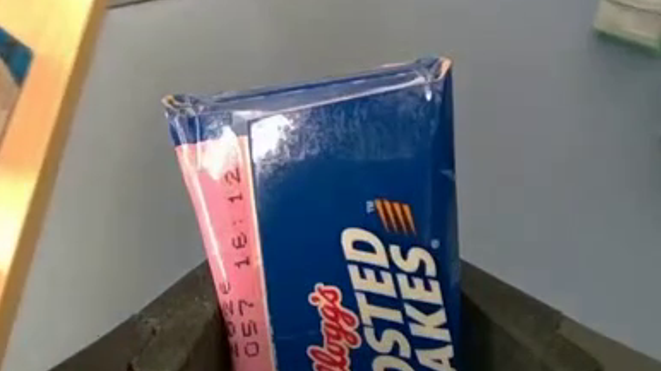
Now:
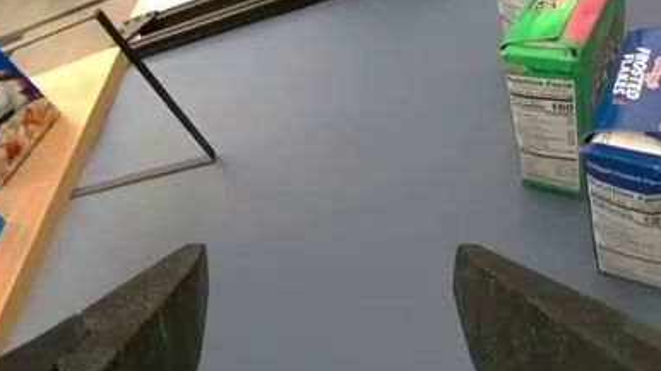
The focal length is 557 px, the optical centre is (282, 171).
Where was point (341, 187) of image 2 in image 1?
[388, 21]
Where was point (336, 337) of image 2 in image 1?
hidden
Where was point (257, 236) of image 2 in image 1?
[294, 70]
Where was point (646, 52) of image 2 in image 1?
out of view
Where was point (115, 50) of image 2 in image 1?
out of view
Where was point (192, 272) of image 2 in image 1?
on the gripper
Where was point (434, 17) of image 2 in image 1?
out of view
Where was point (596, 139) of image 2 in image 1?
out of view
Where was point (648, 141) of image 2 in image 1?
out of view
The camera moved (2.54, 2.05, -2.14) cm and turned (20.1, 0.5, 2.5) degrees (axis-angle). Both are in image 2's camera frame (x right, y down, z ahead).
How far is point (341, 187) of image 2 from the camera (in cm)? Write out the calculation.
In image 1: (388, 21)
Lens distortion: small
With the camera's turn undone = (388, 21) rotated by (-20.1, -0.5, -2.5) degrees = (377, 216)
Shift in x = 377 - 341 = 36 px
Pixels from centre = 377 - 282 = 95 px
Depth = (focal length * move right - pixels from centre * move ahead) / shift = (557 * 2.54 - 95 * (-2.14)) / 36 = (1414.78 - (-203.3)) / 36 = 1618.08 / 36 = 44.9 cm
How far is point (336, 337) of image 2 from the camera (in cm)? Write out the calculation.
In image 1: hidden, so can't triangulate
Depth ~ 36.2 cm
